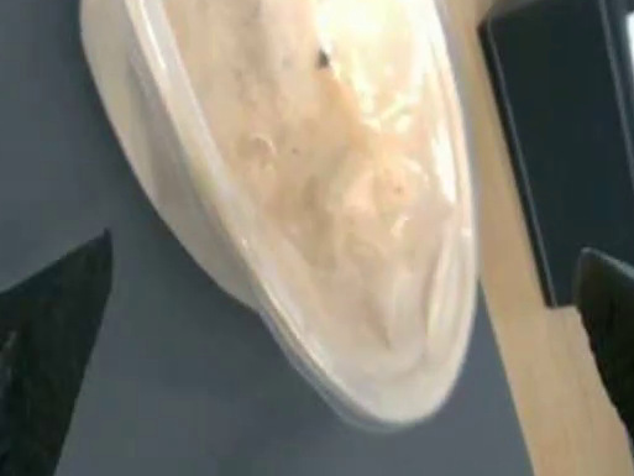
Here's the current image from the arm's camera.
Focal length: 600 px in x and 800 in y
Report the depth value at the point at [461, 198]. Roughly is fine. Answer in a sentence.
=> It's roughly 264 millimetres from the lens.
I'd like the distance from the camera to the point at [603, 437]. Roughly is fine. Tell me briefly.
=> About 635 millimetres from the camera.
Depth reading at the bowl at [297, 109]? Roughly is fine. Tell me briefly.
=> Approximately 249 millimetres.
